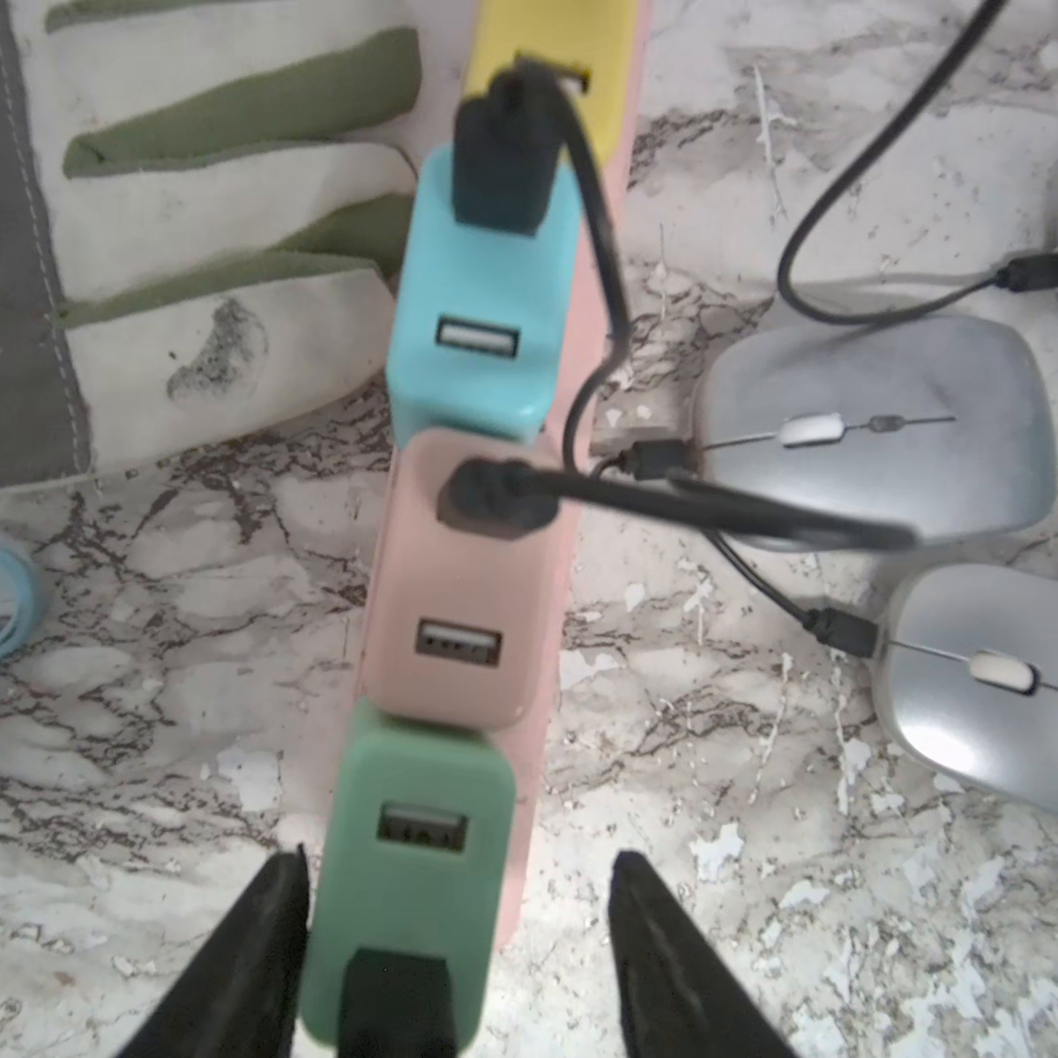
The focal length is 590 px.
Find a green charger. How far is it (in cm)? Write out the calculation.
Position in the image: (416, 823)
Opposite edges: (321, 867), (499, 898)
Size in pixels = √((499 − 321)² + (898 − 867)²) = 181 px
Actual size ≈ 2.5 cm
Distance from the camera = focal length × actual size ÷ size in pixels = 590 × 2.5 ÷ 181 = 8.1 cm
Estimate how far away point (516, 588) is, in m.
0.088
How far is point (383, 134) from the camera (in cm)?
16.3
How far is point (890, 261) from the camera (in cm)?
18.3
